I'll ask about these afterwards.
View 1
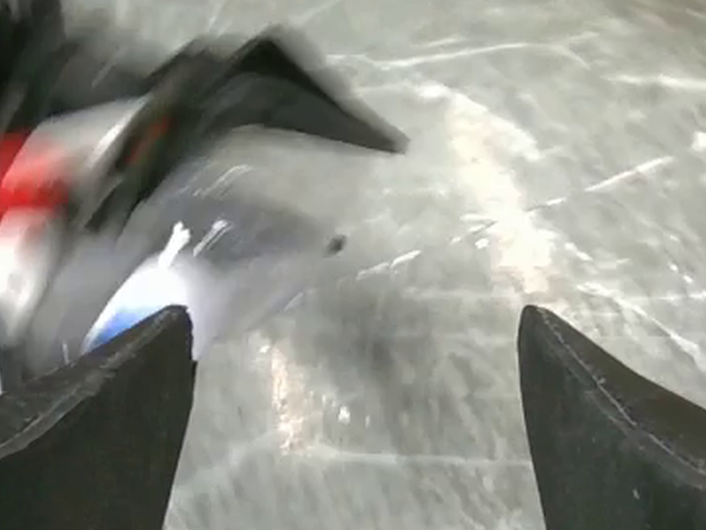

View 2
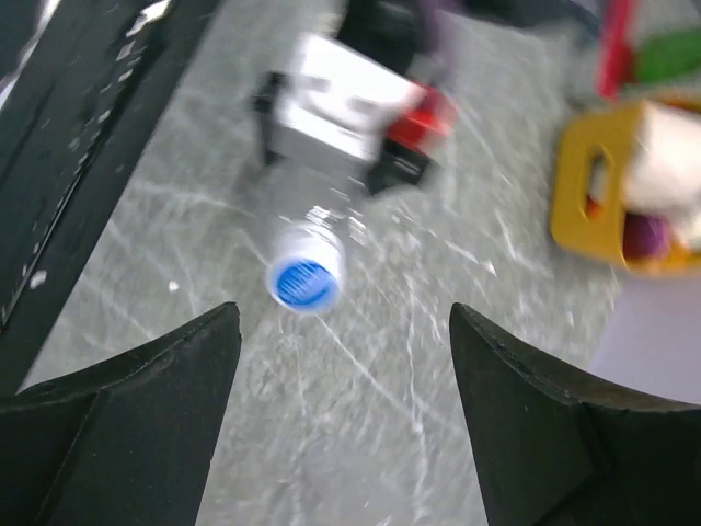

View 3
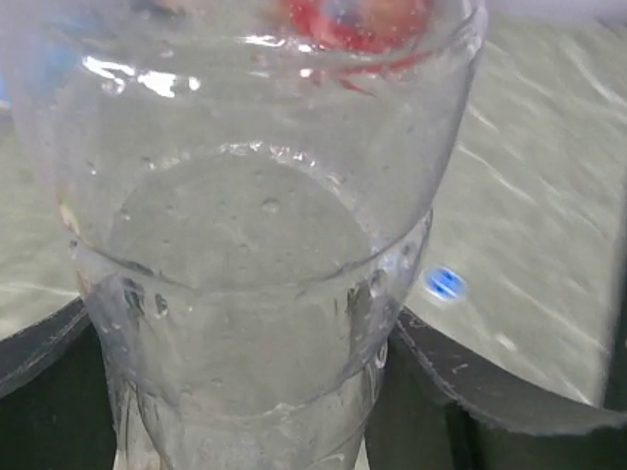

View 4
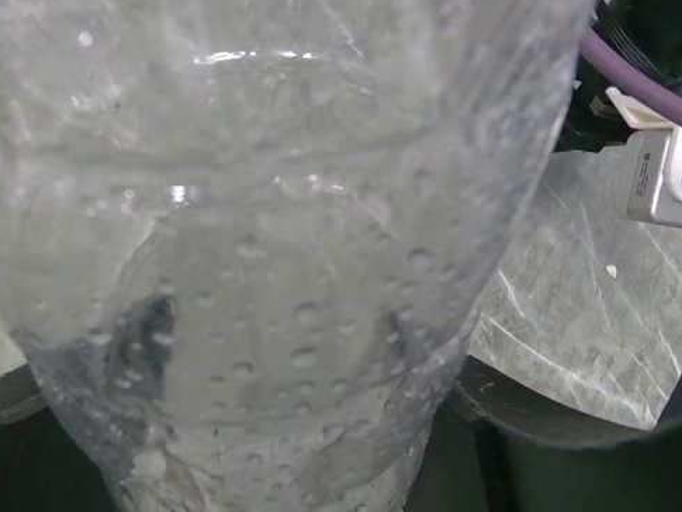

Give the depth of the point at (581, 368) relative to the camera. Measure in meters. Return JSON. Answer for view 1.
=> {"answer_m": 0.107}
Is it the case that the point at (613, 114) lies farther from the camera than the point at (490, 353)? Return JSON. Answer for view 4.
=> {"answer": false}
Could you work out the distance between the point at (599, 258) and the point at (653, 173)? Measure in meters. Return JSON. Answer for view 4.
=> {"answer_m": 0.155}
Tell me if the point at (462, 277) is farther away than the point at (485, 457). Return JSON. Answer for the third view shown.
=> {"answer": true}
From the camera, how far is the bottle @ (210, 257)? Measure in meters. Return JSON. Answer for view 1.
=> {"answer_m": 0.245}
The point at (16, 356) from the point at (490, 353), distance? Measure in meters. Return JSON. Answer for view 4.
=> {"answer_m": 0.279}
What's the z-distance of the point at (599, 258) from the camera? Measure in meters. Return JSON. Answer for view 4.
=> {"answer_m": 0.399}
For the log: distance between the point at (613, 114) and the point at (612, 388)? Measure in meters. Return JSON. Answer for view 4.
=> {"answer_m": 0.175}
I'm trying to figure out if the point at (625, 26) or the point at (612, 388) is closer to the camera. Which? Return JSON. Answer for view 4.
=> {"answer": "point at (625, 26)"}
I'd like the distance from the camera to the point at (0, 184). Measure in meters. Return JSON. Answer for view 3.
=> {"answer_m": 0.656}
